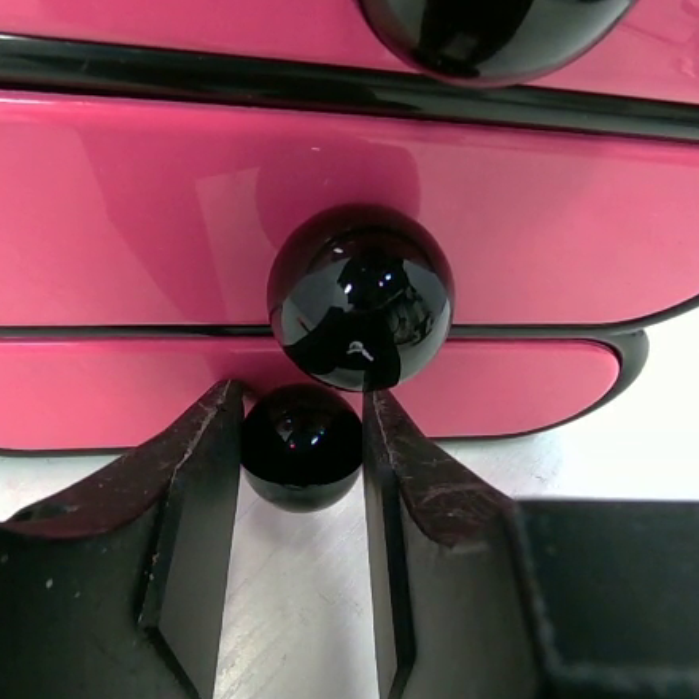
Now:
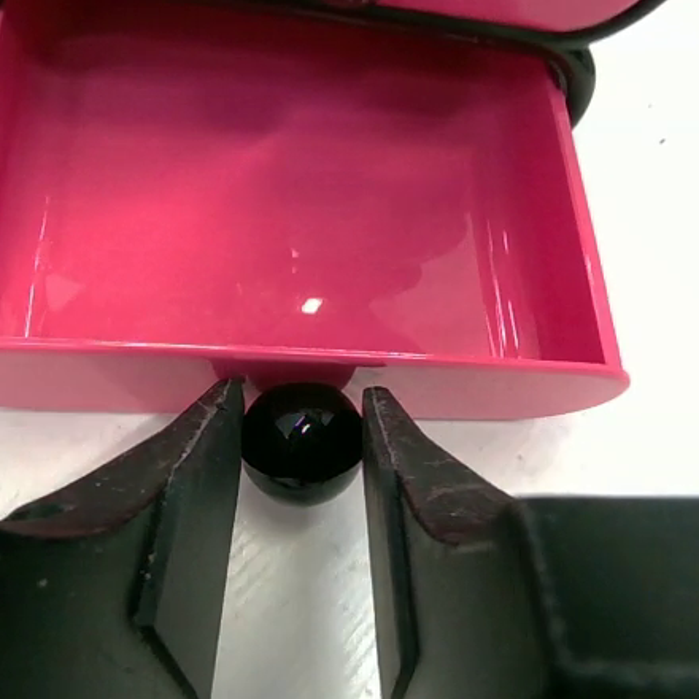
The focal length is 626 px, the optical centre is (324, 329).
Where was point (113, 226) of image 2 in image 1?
hidden
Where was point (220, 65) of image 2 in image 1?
hidden
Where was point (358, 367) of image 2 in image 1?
moved
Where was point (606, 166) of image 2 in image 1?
[652, 393]
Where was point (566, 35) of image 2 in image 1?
[618, 322]
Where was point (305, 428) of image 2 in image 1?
moved
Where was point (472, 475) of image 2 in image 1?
on the gripper
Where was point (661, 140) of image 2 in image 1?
out of view
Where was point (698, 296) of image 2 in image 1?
out of view
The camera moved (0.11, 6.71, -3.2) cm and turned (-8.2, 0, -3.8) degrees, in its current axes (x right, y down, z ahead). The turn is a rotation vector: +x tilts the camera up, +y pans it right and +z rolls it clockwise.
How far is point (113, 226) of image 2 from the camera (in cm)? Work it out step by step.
In image 1: hidden, so can't triangulate
Depth by eye: about 18.5 cm
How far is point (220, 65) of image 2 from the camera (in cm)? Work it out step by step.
In image 1: hidden, so can't triangulate
Depth by eye: about 21.4 cm
